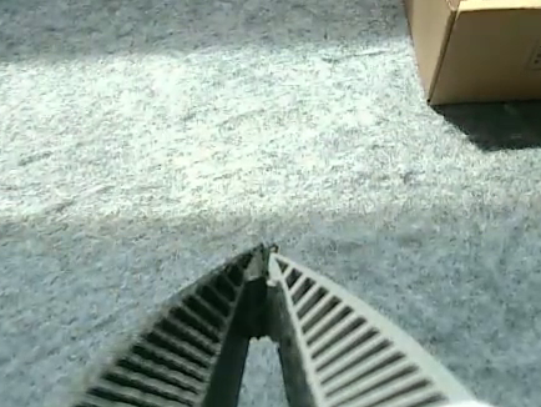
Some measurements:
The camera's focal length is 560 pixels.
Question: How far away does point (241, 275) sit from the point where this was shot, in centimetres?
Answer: About 11.9 centimetres from the camera.

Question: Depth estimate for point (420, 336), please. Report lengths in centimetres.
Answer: Around 17.9 centimetres.

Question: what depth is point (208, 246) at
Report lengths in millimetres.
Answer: Point (208, 246) sits about 199 millimetres away.

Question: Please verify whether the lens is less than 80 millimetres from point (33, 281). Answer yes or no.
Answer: No.

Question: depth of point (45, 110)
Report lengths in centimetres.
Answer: Its depth is about 23.6 centimetres.

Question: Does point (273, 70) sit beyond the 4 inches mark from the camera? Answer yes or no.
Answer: Yes.

